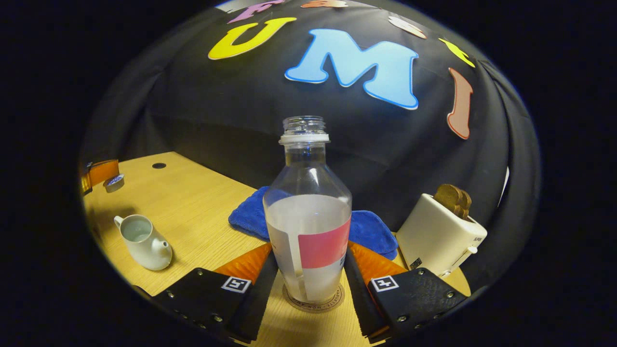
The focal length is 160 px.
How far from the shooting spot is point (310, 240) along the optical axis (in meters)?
0.084

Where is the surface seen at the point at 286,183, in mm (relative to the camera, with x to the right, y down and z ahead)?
(-14, 4, 93)

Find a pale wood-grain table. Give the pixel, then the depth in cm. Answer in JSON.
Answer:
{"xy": [193, 202], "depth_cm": 26.7}

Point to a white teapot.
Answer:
(144,243)

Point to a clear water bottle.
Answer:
(308, 217)

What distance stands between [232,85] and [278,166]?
1.052ft

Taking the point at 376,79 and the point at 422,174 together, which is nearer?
the point at 376,79

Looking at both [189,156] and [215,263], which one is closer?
[215,263]

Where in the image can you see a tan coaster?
(313, 301)

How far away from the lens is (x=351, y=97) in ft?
1.018

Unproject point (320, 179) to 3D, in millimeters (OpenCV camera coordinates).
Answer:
(7, 1, 93)

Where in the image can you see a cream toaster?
[441,236]

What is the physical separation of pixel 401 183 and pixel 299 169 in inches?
14.51

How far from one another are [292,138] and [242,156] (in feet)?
1.174

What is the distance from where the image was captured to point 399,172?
1.153 feet

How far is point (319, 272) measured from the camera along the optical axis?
9.3cm

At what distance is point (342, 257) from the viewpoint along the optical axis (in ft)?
0.342

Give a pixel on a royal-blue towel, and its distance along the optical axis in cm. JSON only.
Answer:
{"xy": [371, 231], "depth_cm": 29.8}

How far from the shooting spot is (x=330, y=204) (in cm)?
8.7

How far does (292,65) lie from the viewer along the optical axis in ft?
0.975

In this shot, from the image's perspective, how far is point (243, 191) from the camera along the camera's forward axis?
40.0 cm

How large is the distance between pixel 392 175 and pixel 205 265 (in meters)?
0.448

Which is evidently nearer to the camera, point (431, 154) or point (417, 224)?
point (417, 224)
